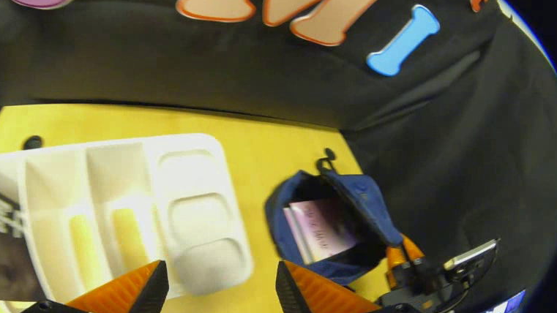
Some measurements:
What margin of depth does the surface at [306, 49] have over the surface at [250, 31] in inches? 2.9
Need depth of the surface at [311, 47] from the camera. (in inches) 16.3
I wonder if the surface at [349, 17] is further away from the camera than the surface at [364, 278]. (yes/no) No.
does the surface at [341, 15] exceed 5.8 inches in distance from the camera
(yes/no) Yes.
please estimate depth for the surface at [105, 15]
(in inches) 8.2
